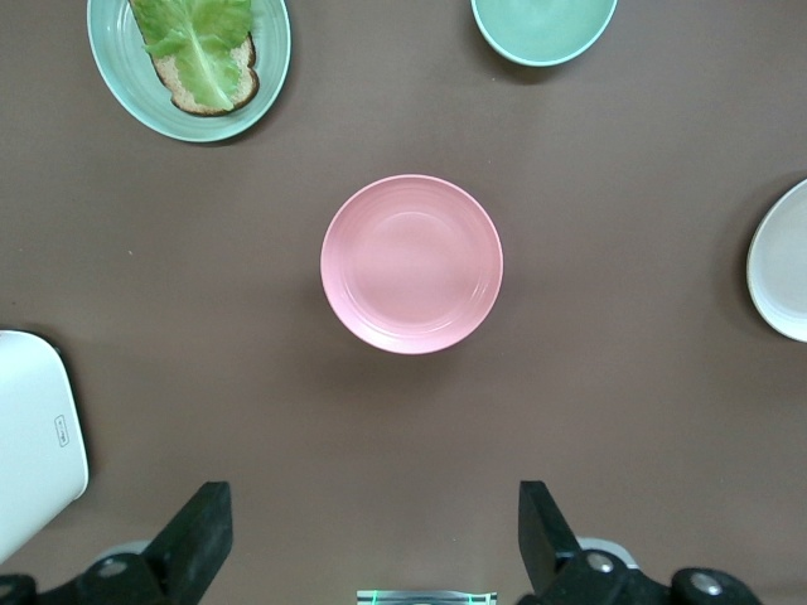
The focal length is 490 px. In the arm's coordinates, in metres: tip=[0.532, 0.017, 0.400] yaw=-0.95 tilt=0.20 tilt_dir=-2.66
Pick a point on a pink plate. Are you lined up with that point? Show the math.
Pink plate: at (410, 267)
Going straight down, the gripper lands at: (408, 261)
Offset right in the picture ≈ 0.003 m
Offset up in the picture ≈ -0.007 m
Picture right, in the arm's axes = (cos(yaw), sin(yaw)) = (cos(-0.95), sin(-0.95)) = (0.582, -0.813)
Picture up, in the arm's axes = (-sin(yaw), cos(yaw)) = (0.813, 0.582)
Move = offset right × picture right + offset up × picture up = 0.003 × (0.582, -0.813) + (-0.007) × (0.813, 0.582) = (-0.004, -0.007) m
New position = tip + move = (0.532, 0.017) + (-0.004, -0.007) = (0.528, 0.010) m
Distance to move = √((-0.004)² + (-0.007)²) = 0.008 m
Lined up (within 0.02 m)? 0.008 < 0.02, so yes
